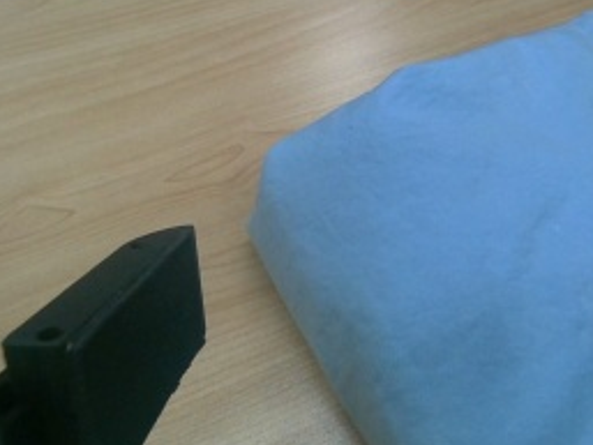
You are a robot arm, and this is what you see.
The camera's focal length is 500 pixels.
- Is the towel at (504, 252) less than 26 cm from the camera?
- yes
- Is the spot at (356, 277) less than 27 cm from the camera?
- yes
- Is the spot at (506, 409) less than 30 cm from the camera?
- yes
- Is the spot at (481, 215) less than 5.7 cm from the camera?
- no
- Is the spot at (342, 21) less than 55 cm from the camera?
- yes
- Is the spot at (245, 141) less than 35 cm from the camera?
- yes
